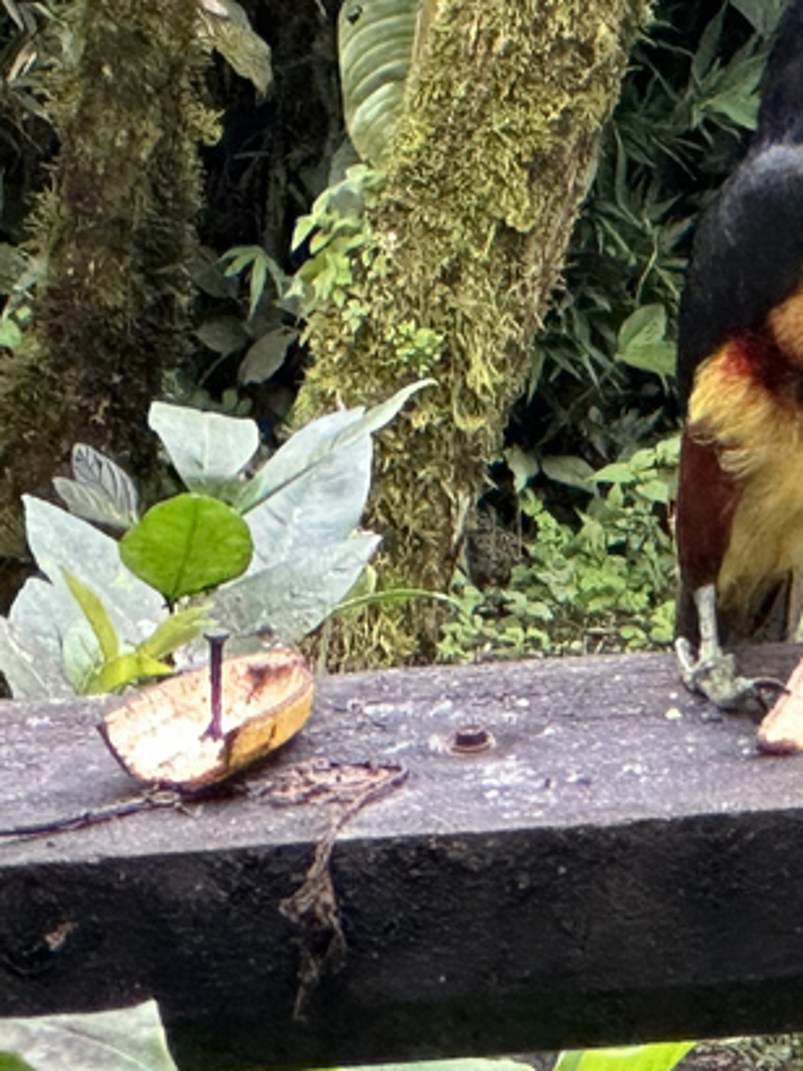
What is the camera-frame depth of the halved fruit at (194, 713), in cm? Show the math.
Opposite edges: (116, 761), (315, 676)
Real size parallel to the image plane ≈ 5.9 cm
Size in the image = √((315 - 116)² + (761 - 676)²) = 216 px
Focal length ≈ 6820 px
Distance from the camera = focal length · real size / size in the image = 6820 · 5.9 / 216 = 186.3 cm
